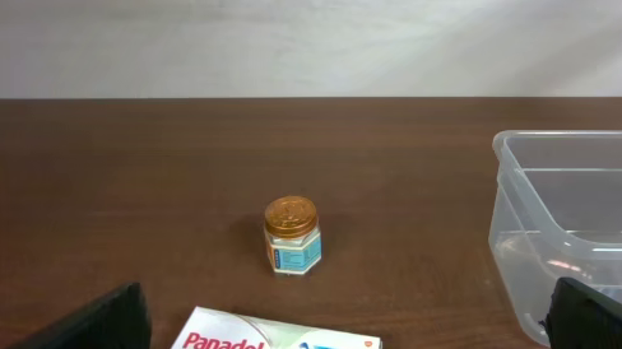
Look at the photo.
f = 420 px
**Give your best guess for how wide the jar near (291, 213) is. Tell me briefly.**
About 4.1 cm.

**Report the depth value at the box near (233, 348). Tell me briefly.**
Depth: 23.9 cm.

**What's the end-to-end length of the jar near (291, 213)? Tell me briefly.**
I make the jar near (291, 213) about 5.9 cm.

